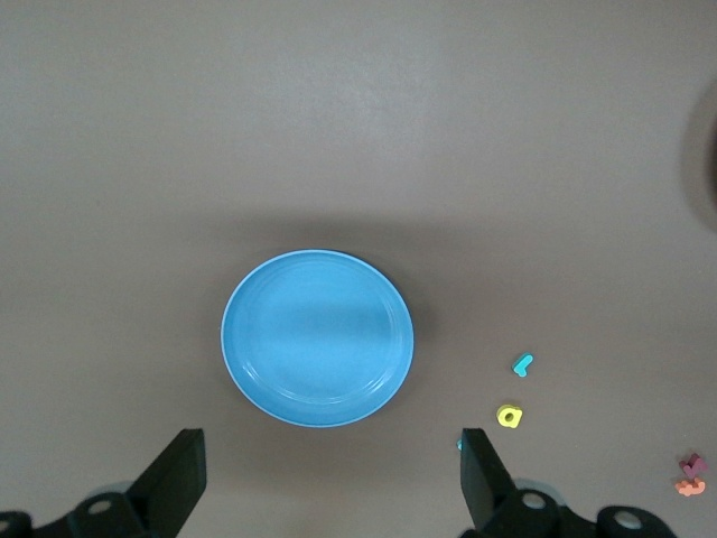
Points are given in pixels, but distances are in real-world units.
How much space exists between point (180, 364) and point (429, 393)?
0.280m

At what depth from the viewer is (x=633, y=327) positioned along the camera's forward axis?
0.471 m

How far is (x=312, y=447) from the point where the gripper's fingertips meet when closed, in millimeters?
376

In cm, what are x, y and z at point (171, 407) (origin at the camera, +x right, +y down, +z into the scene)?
(-21.8, 15.3, 49.4)

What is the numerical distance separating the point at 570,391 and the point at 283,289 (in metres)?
0.342

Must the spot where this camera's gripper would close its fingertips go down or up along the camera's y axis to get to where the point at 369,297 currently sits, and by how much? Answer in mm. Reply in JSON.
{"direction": "up", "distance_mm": 38}

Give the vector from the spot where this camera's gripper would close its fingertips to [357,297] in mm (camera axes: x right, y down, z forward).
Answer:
(6, -38, 293)

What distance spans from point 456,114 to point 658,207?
8.98 inches

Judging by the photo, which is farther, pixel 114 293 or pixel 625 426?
pixel 625 426

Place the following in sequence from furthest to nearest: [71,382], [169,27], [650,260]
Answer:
[71,382], [650,260], [169,27]

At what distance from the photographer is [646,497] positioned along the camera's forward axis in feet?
1.747

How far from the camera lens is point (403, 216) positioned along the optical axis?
43.8cm

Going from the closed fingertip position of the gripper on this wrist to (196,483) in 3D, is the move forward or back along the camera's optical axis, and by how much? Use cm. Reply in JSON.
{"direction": "back", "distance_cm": 2.2}

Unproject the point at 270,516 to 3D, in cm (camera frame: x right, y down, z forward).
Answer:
(-11.4, 30.2, 53.7)

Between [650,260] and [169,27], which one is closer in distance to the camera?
[169,27]

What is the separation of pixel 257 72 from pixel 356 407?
35.3 centimetres

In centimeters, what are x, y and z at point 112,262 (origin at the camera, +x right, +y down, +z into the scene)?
(-25.9, -1.2, 44.8)

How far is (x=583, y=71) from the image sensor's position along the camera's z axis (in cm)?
40.2

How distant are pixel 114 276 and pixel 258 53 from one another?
268 millimetres

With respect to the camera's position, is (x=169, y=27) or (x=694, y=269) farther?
(x=694, y=269)

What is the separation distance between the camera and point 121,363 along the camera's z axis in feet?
1.571

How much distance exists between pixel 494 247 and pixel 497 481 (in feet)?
1.167

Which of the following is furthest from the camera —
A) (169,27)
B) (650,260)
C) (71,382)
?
(71,382)

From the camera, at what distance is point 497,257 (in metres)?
0.449

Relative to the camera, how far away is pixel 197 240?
44.2 centimetres

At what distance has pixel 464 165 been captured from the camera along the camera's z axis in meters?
0.424

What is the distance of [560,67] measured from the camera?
401 mm
